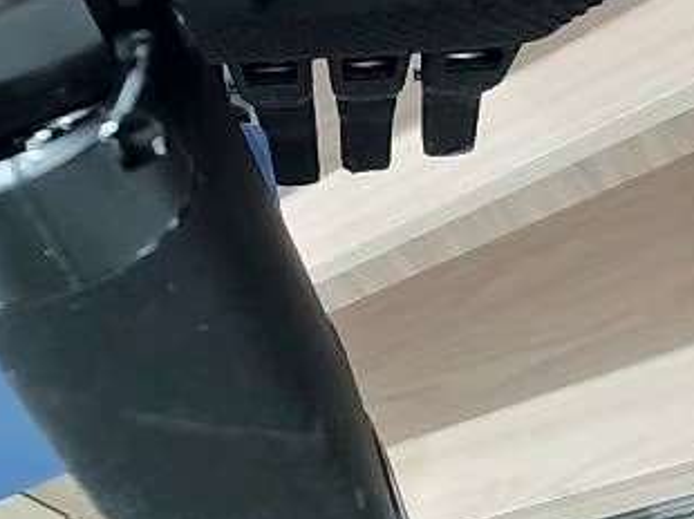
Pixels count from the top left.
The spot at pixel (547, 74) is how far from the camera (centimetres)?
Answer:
39.7
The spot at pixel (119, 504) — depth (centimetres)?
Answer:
7.8
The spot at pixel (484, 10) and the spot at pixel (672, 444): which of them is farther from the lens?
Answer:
spot at pixel (672, 444)
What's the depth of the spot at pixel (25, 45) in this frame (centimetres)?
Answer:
5.4
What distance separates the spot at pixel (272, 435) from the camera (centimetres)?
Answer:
7.9
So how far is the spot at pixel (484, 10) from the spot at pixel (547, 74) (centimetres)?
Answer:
35.8
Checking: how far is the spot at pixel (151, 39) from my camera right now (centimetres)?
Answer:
5.8
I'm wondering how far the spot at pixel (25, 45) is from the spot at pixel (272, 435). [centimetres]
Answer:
4.9
